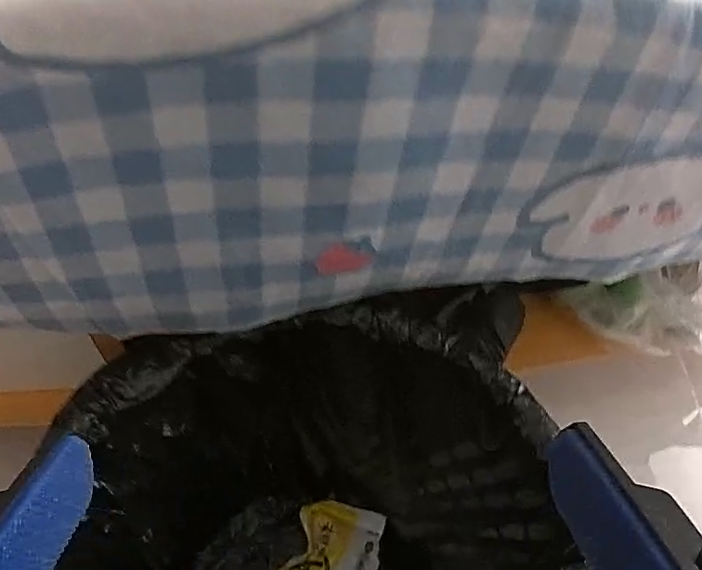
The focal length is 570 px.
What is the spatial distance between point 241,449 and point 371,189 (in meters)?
0.25

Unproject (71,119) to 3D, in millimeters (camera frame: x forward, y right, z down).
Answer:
(140, -77, -46)

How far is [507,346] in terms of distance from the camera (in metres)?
0.40

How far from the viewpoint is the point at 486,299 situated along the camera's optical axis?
0.38 meters

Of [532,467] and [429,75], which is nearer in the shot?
[429,75]

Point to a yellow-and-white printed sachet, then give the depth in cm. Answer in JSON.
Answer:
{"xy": [338, 557], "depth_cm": 44.6}

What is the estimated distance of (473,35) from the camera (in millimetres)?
144

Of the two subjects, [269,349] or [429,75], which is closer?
[429,75]

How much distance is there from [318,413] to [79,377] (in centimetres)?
15.8

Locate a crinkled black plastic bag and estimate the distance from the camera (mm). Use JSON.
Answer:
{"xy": [136, 414], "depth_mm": 270}

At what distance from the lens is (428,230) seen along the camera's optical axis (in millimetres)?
219

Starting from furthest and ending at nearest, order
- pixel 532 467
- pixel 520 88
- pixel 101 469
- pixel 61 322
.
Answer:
pixel 532 467 > pixel 101 469 > pixel 61 322 > pixel 520 88

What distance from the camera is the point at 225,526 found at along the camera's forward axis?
0.46 meters

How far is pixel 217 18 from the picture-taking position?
0.413 feet

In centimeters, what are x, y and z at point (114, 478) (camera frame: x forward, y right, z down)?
(26.6, -12.1, 10.1)

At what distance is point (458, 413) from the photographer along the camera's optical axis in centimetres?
30.8

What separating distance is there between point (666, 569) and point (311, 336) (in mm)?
248

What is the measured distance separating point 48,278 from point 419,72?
152mm

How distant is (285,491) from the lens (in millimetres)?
463
